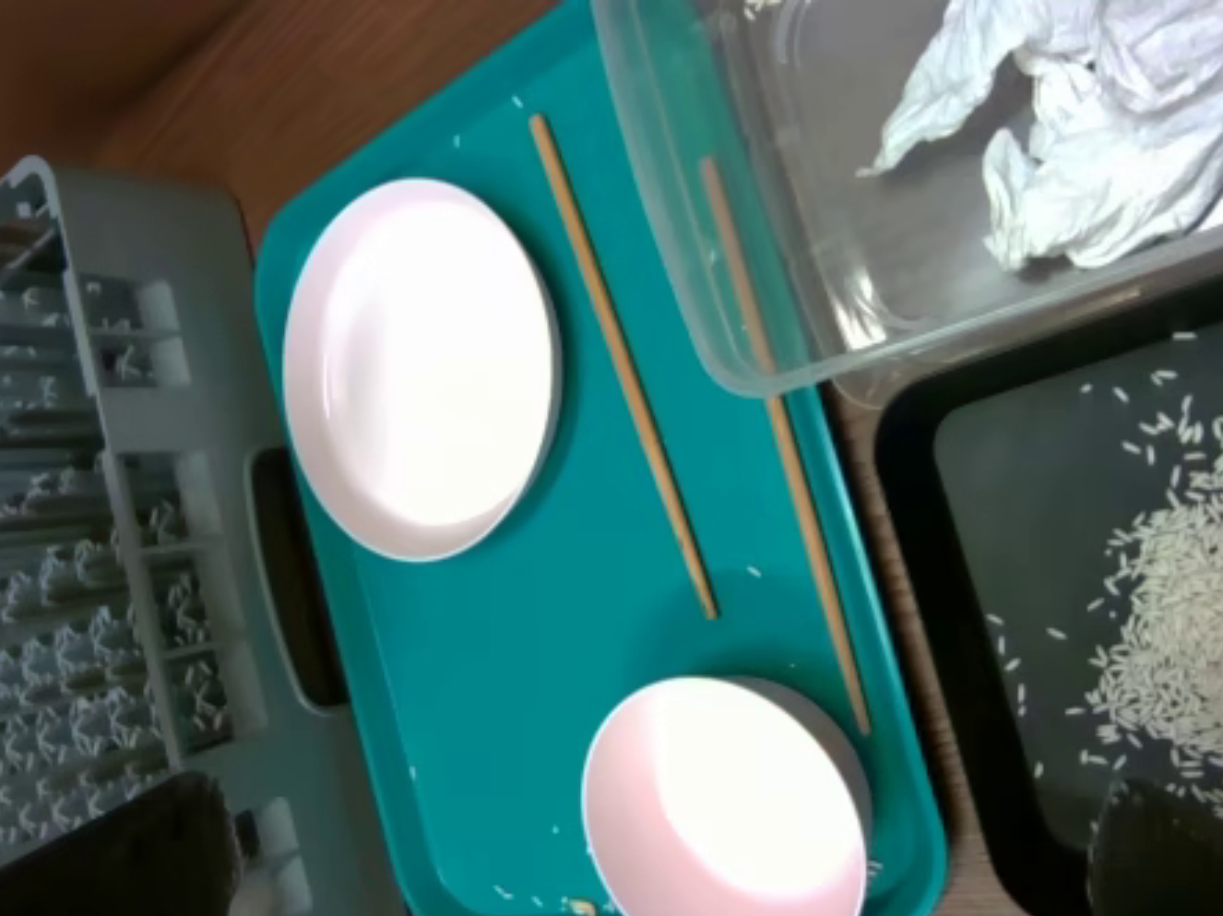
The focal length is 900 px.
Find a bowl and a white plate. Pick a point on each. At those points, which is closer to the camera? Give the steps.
Bowl: at (726, 792), depth ≈ 37.7 cm
White plate: at (424, 361), depth ≈ 45.6 cm
Depths: 37.7 < 45.6
Answer: bowl
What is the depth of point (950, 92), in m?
0.289
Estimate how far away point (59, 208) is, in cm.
44.8
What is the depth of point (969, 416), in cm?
32.5
